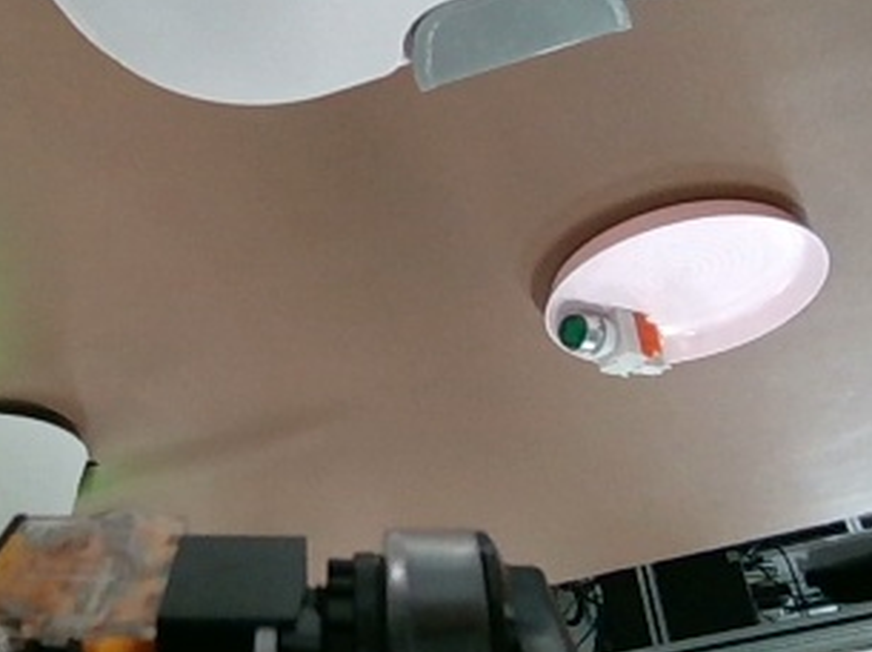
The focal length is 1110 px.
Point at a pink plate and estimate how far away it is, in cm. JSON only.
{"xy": [721, 273], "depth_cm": 72.3}
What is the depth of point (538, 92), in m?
0.578
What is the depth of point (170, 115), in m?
0.570
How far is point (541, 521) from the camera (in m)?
1.105
